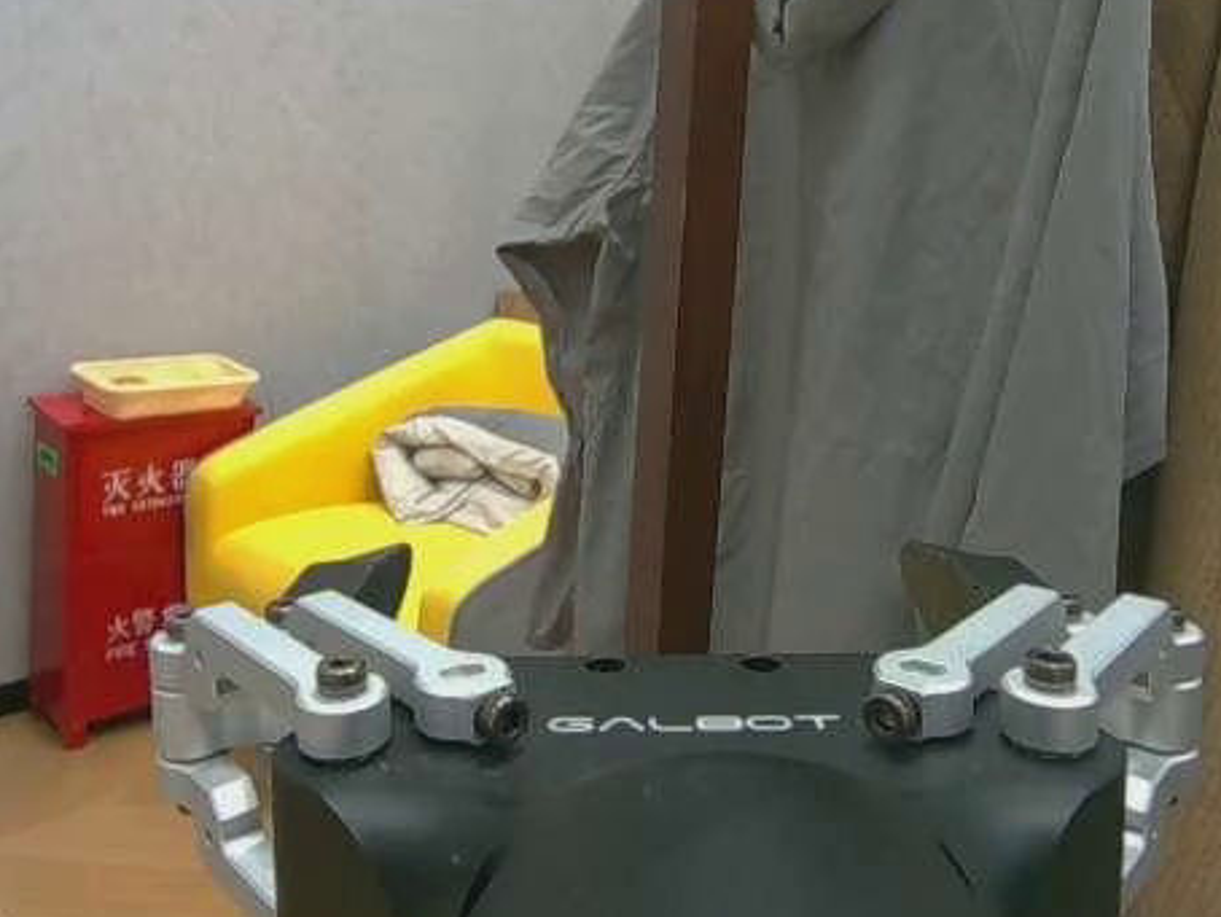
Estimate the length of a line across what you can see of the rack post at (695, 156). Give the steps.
Actual size ≈ 4.6 cm
Edge pixels: (654, 154), (740, 159)
Size in the image = √((740 − 654)² + (159 − 154)²) = 86 px
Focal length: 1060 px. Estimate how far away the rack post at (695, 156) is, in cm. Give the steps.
Depth = focal length × actual size / size in the image = 1060 × 4.6 / 86 = 56.7 cm
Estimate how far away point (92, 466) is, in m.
1.707
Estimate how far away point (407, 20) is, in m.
2.392
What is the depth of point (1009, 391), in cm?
42.6
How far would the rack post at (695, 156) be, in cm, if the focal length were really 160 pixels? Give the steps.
Depth = focal length × actual size / size in the image = 160 × 4.6 / 86 = 8.6 cm
